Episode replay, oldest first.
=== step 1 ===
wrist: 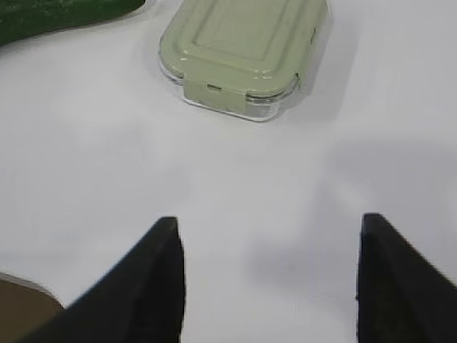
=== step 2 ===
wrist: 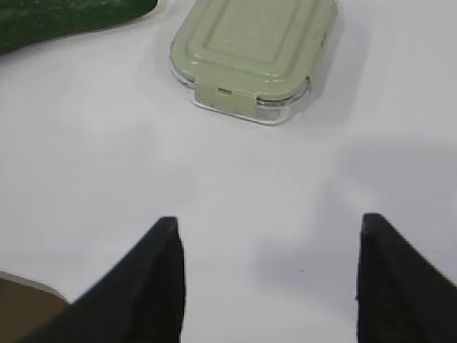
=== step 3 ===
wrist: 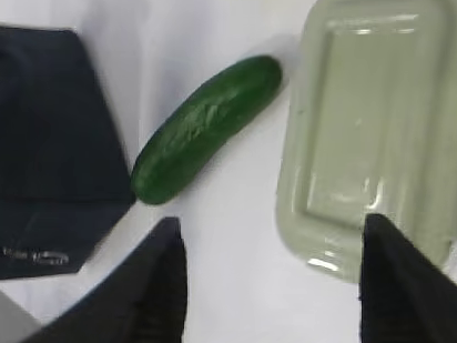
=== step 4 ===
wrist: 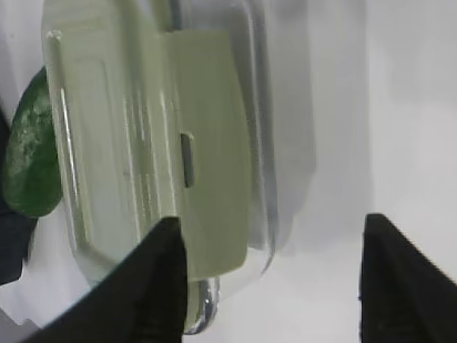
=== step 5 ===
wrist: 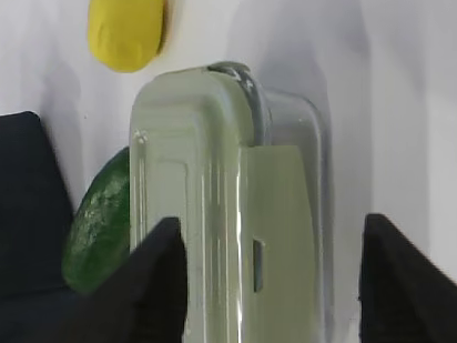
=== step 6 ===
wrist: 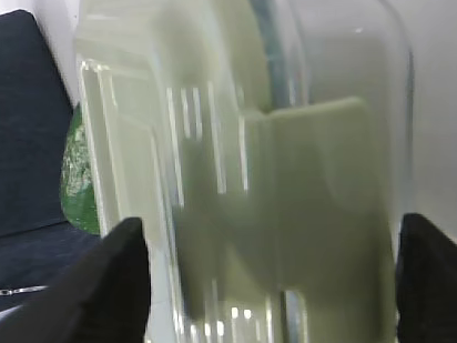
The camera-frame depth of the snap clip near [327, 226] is 96 mm.
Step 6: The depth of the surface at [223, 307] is 106 mm.
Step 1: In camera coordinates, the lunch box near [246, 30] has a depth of 385 mm.
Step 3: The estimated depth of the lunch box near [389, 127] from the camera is 234 mm.
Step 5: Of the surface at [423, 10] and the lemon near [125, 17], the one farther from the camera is the lemon near [125, 17].
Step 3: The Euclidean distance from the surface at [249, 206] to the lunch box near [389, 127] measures 173 mm.
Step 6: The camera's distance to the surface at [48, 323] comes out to 81 mm.
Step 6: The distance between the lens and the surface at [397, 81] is 127 mm.
